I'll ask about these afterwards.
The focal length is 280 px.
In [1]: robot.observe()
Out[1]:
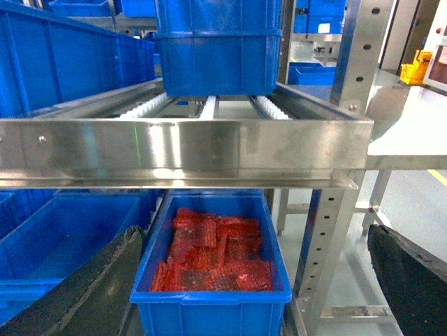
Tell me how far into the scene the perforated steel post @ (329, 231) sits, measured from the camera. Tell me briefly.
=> The depth is 25.0 inches.
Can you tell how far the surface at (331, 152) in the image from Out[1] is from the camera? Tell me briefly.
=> The surface at (331, 152) in the image from Out[1] sits about 14.9 inches away.
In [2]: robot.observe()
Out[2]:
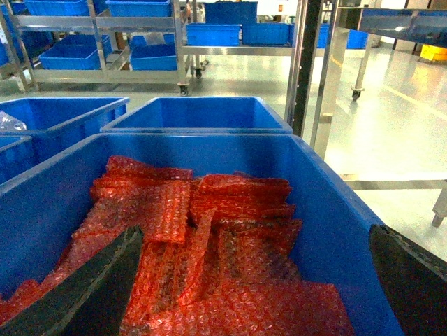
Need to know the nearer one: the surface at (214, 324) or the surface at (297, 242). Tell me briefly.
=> The surface at (214, 324), I think.
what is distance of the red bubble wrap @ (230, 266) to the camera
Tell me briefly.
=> About 12.3 inches from the camera.
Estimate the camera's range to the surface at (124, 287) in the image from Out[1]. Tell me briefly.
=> It's 3.4 inches away.
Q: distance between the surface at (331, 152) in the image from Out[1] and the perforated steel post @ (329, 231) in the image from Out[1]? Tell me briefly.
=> Around 12.4 inches, point to point.
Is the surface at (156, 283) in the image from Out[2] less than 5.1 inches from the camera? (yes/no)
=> no
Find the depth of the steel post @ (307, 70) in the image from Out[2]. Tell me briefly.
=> Its depth is about 27.9 inches.
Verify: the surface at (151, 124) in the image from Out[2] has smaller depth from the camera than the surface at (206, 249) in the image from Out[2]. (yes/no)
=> no
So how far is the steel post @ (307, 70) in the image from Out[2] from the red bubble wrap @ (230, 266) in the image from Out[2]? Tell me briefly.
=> approx 22.7 inches
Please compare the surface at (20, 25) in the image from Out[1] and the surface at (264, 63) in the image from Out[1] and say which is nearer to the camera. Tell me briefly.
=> The surface at (20, 25) in the image from Out[1] is the nearer one.
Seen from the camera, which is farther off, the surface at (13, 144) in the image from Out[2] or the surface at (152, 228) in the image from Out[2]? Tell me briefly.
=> The surface at (13, 144) in the image from Out[2] is more distant.
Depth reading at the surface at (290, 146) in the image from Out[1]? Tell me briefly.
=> Roughly 14.7 inches.
